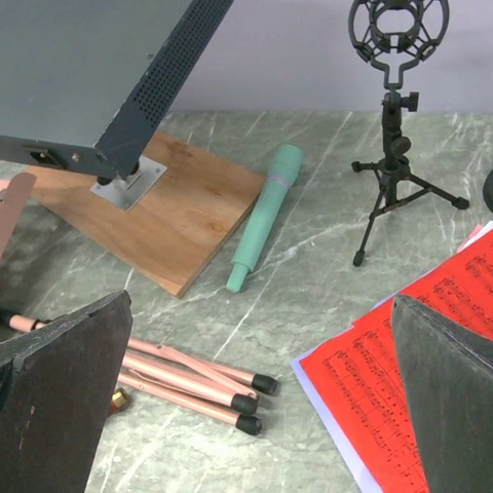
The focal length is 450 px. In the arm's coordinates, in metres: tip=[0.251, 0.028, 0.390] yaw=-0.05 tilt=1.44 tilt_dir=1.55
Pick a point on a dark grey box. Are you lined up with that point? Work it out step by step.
Dark grey box: at (22, 81)
Where the gripper would land, going straight down: (355, 453)
Error right in the picture ≈ -0.245 m
Error up in the picture ≈ 0.269 m
Picture right, in the arm's axes = (cos(yaw), sin(yaw)) = (cos(-0.05), sin(-0.05)) = (0.999, -0.050)
Picture up, in the arm's axes = (-sin(yaw), cos(yaw)) = (0.050, 0.999)
Move = error right × picture right + error up × picture up = -0.245 × (0.999, -0.050) + 0.269 × (0.050, 0.999) = (-0.231, 0.281) m
New position = tip + move = (0.251, 0.028) + (-0.231, 0.281) = (0.020, 0.309) m
Length of the move = √((-0.231)² + 0.281²) = 0.364 m
Lined up (within 0.02 m)? 0.364 ≥ 0.02, so no
